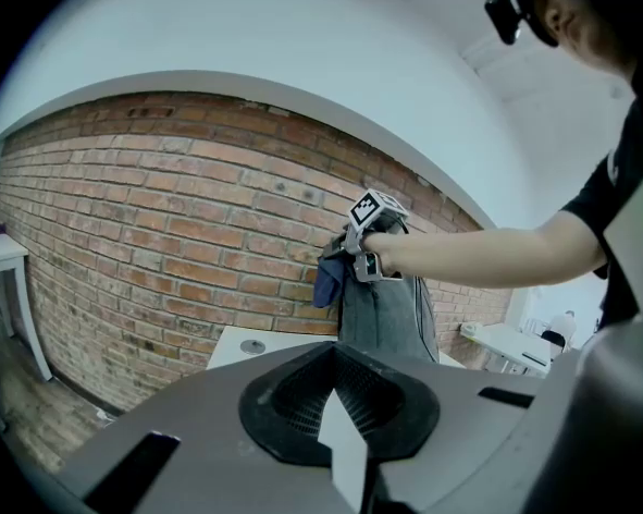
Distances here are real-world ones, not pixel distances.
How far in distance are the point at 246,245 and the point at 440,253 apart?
0.45 metres

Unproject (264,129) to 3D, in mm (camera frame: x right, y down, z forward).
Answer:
(-173, -386, 413)

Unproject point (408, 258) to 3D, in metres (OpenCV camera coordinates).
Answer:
(0.136, 0.002, 0.237)

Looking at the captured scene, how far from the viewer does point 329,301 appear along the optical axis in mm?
383

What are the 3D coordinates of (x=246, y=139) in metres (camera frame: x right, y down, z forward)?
(-0.222, -0.344, 0.404)

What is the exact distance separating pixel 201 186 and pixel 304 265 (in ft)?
1.23

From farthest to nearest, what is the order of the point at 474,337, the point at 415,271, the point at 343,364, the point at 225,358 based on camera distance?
the point at 474,337 > the point at 225,358 > the point at 415,271 > the point at 343,364

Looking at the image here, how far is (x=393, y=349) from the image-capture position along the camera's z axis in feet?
0.94

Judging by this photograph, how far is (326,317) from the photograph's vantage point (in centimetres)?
53.1

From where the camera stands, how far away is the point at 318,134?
45.8cm

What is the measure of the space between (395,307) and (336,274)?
0.494 ft

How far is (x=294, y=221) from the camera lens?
473 mm

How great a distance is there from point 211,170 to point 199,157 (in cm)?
6.1

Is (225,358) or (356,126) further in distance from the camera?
(356,126)

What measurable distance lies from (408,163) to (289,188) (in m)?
0.42

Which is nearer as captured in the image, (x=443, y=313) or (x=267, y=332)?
(x=267, y=332)

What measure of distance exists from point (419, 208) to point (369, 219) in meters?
0.49

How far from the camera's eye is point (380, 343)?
0.934ft

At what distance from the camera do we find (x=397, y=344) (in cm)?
29.2

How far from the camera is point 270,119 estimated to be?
412 millimetres

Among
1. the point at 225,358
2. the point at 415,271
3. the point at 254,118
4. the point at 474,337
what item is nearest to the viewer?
the point at 415,271

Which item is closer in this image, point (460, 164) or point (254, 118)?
point (254, 118)

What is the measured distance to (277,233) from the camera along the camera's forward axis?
46.2cm
